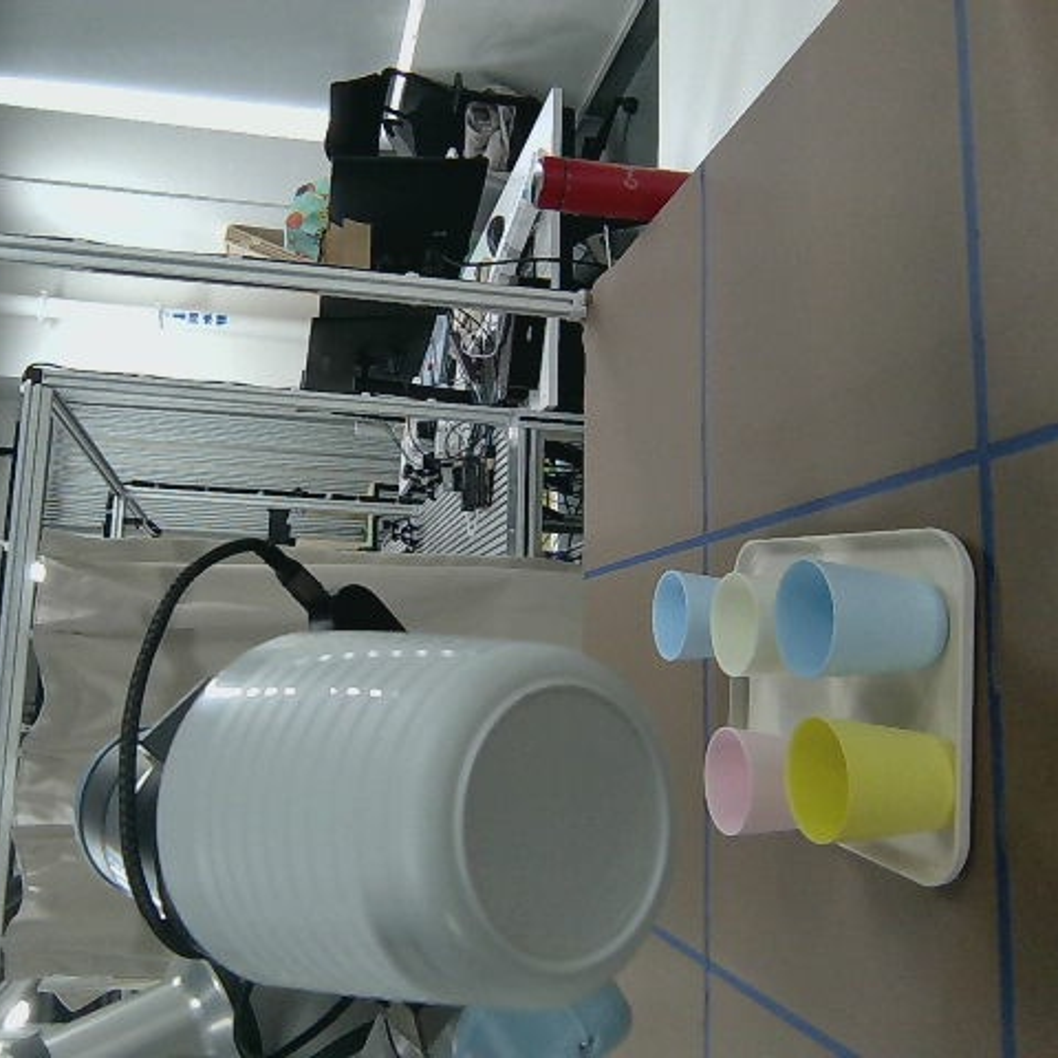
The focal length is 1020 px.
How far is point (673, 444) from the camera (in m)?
1.102
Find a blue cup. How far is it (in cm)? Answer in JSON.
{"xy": [847, 618], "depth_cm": 60.7}
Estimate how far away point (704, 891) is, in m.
0.961
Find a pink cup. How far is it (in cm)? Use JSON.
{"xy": [743, 770], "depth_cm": 73.5}
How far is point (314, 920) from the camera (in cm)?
24.1
